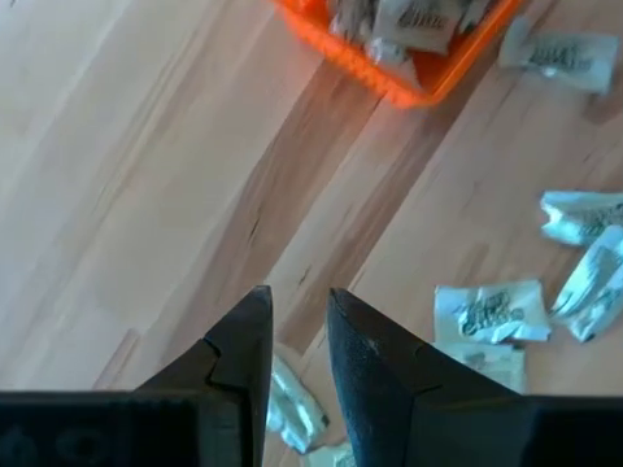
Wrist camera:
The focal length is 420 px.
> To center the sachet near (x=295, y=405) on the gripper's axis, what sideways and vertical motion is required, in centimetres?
0.7 to the right and 12.4 down
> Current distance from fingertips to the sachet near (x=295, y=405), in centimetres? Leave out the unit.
16.3
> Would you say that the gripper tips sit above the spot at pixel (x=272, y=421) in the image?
yes
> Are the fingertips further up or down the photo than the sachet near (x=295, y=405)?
up
